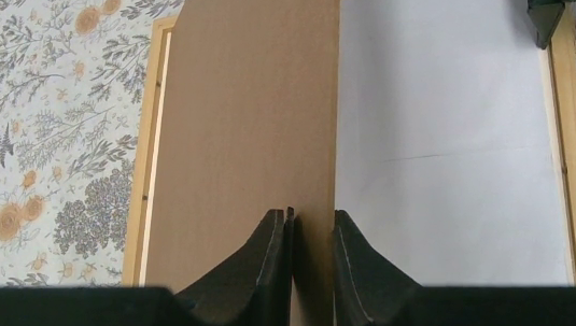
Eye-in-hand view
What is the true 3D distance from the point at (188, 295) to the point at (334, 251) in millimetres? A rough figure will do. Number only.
44
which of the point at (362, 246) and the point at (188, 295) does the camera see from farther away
point at (362, 246)
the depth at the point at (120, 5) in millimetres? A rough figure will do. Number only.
580
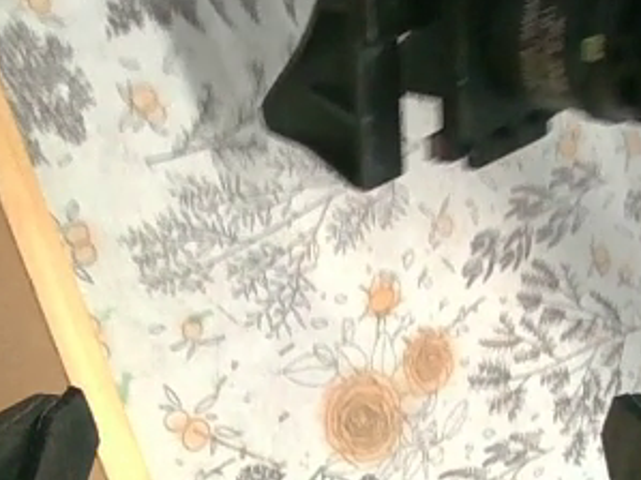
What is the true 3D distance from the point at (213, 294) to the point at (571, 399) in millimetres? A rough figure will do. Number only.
198
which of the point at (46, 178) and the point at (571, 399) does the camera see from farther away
point at (571, 399)
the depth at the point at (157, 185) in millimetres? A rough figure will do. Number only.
371
